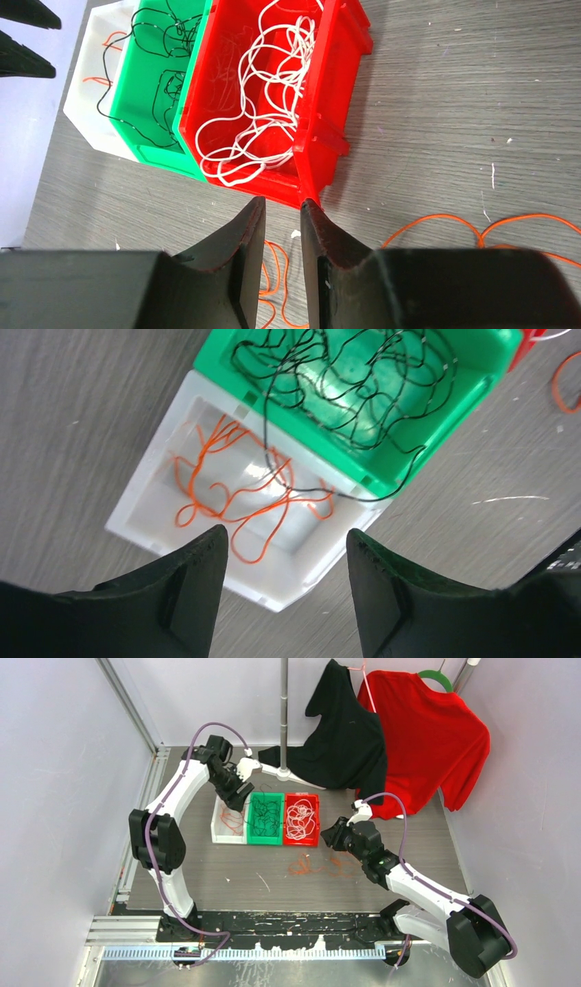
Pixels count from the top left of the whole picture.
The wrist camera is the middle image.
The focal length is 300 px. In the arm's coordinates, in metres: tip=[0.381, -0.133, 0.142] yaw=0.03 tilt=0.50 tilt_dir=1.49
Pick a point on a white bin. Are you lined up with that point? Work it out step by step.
White bin: pixel (288, 579)
Going straight down, the gripper lands at: (279, 464)
Offset right in the picture: about 0.008 m
Offset up in the picture: about -0.104 m
Picture right, in the arm's axes = (cos(yaw), sin(yaw)) = (cos(0.03), sin(0.03)) = (1.000, 0.030)
Picture up, in the arm's axes = (-sin(yaw), cos(yaw)) = (-0.030, 1.000)
Move = offset right * picture right + offset up * picture up = 0.008 * (1.000, 0.030) + (-0.104) * (-0.030, 1.000) = (0.011, -0.104) m
New position = tip + move = (0.381, -0.133) + (0.011, -0.104) = (0.392, -0.237) m
Length of the move = sqrt(0.011^2 + (-0.104)^2) = 0.105 m
Lined up (within 0.02 m)? 0.105 >= 0.02, so no
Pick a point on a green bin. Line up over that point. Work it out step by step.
Green bin: pixel (384, 470)
Going straight down, the gripper lands at: (279, 464)
Offset right in the picture: about 0.086 m
Offset up in the picture: about 0.000 m
Picture right, in the arm's axes = (cos(yaw), sin(yaw)) = (cos(0.03), sin(0.03)) = (1.000, 0.030)
Picture up, in the arm's axes = (-sin(yaw), cos(yaw)) = (-0.030, 1.000)
Move = offset right * picture right + offset up * picture up = 0.086 * (1.000, 0.030) + 0.000 * (-0.030, 1.000) = (0.086, 0.003) m
New position = tip + move = (0.381, -0.133) + (0.086, 0.003) = (0.467, -0.130) m
Length of the move = sqrt(0.086^2 + 0.003^2) = 0.086 m
Lined up already (within 0.02 m)? 0.086 >= 0.02, so no
